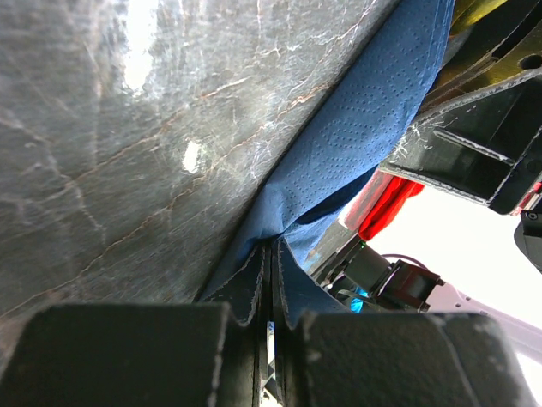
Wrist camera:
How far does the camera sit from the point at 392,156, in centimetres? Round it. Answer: Looks like 14 cm.
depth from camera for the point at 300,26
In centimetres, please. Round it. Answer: Estimated at 8 cm.
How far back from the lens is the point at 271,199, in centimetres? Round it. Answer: Depth: 12 cm.
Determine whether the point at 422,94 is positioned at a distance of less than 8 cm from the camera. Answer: nope
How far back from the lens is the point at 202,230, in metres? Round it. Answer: It's 0.10 m away.
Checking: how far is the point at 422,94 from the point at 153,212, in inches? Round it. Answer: Estimated: 4 in.
